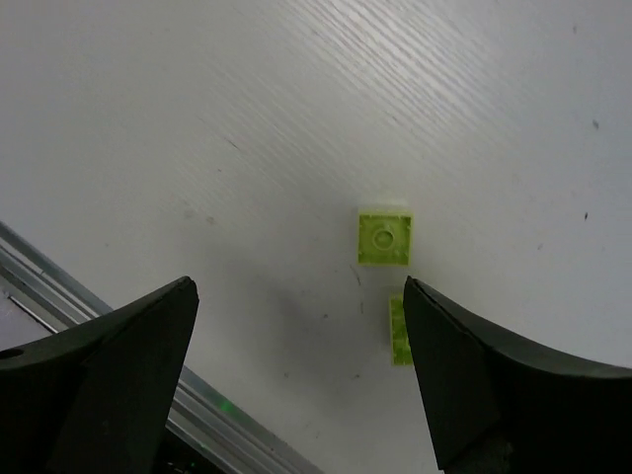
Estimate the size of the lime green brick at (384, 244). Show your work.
Actual size ≈ 3.1 cm
Edges: (384, 264), (385, 211)
Apparent size = √((385 - 384)² + (264 - 211)²) = 53 px
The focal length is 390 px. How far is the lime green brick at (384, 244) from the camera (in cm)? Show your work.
Distance = focal length · actual size / apparent size = 390 · 3.1 / 53 = 22.8 cm
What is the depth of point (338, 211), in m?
0.24
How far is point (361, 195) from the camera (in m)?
0.24
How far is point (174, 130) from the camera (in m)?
0.24
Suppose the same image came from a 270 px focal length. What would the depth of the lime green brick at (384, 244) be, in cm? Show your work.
Distance = focal length · actual size / apparent size = 270 · 3.1 / 53 = 15.8 cm
